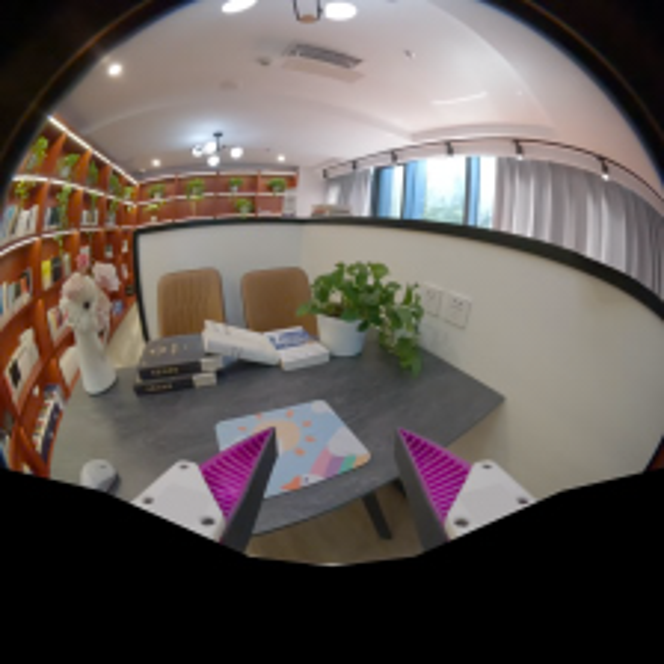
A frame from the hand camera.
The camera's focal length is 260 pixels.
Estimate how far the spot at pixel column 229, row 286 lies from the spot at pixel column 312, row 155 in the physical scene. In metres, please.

3.17

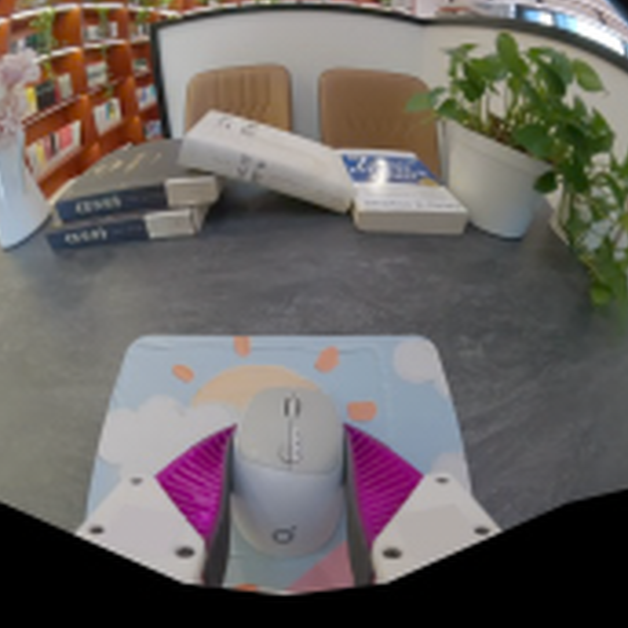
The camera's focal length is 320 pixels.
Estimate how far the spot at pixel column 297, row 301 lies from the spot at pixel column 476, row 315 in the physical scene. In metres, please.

0.17

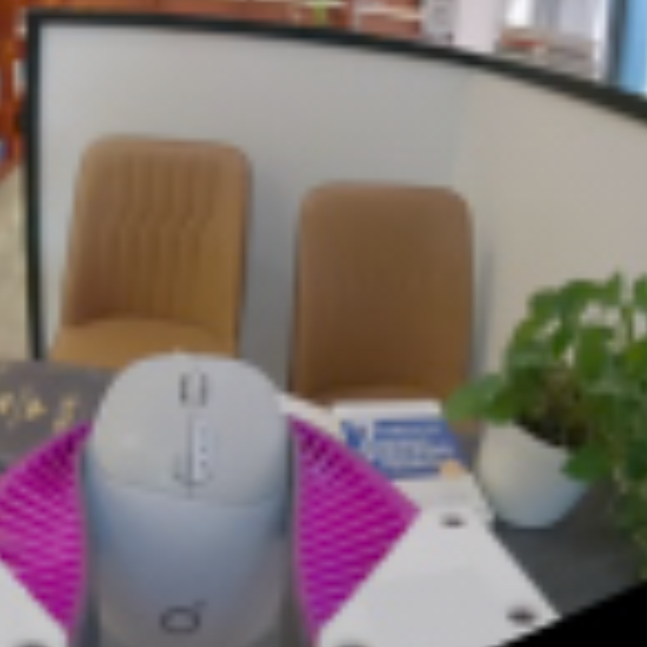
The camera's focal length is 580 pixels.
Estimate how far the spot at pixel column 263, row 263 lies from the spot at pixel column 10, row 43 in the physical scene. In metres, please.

3.10

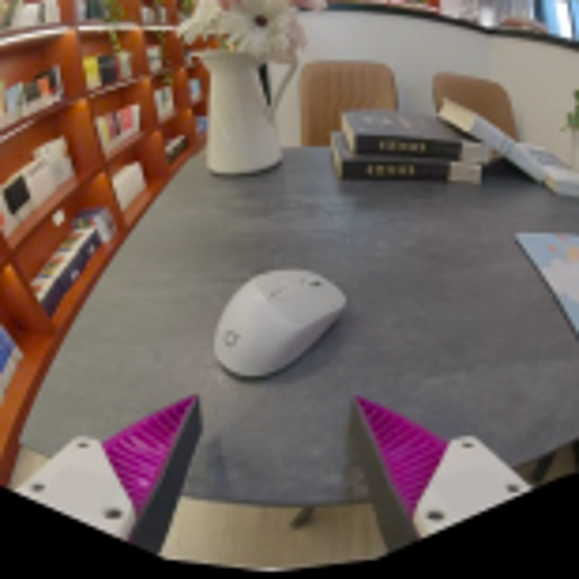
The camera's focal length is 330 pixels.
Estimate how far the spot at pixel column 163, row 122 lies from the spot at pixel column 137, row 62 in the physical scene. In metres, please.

0.63

